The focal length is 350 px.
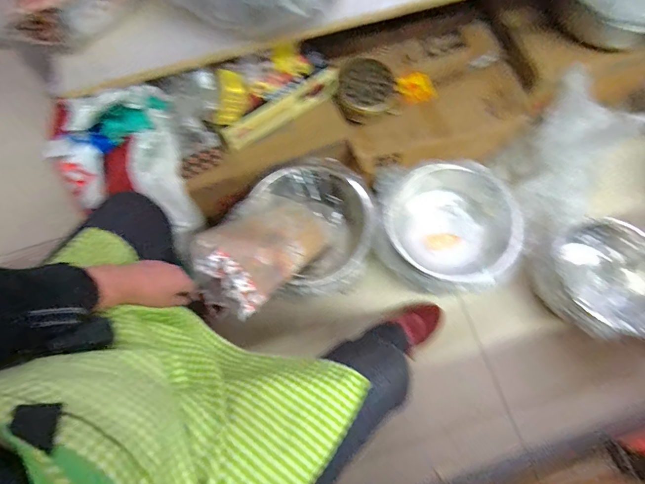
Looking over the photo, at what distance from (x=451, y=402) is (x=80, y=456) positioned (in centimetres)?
82.1

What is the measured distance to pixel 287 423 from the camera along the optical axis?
0.408 m

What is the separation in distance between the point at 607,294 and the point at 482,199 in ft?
1.202

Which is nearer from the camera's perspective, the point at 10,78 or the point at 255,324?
the point at 255,324

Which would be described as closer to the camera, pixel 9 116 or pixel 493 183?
pixel 493 183

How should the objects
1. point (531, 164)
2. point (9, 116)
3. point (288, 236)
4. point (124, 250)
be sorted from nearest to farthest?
point (124, 250) → point (288, 236) → point (531, 164) → point (9, 116)

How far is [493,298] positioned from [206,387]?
81.9 cm

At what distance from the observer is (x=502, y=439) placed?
79.2cm

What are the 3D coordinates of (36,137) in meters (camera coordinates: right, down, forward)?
(-0.943, -0.346, 1.142)

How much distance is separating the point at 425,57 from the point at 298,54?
17.59 inches

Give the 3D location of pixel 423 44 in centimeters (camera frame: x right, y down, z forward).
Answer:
(29.2, -57.3, 100.6)

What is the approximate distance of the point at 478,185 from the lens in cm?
87.9

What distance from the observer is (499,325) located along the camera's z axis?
93.6 cm

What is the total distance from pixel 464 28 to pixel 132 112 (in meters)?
0.906

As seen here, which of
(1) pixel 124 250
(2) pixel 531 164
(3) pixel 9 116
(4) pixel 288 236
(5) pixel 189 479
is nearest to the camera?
(5) pixel 189 479

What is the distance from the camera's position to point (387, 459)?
812mm

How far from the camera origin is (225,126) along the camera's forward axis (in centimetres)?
74.0

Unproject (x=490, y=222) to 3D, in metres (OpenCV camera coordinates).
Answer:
(0.428, -0.049, 0.886)

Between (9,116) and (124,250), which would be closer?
(124,250)

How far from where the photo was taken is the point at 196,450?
0.367 meters

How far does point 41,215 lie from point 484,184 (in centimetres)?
133.2

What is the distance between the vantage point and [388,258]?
2.821 feet

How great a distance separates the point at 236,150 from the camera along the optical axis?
0.801m
